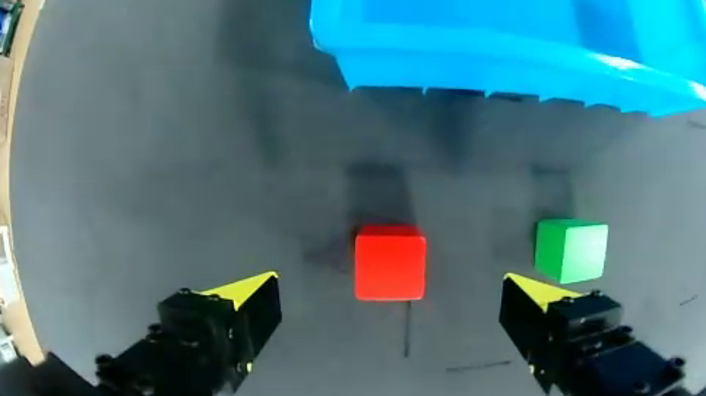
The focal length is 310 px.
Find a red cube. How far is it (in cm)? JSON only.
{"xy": [391, 250], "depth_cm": 12.5}
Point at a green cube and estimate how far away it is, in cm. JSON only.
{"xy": [569, 246], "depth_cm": 12.7}
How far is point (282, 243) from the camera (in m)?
0.150
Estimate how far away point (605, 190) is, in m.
0.158
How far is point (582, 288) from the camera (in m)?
0.155
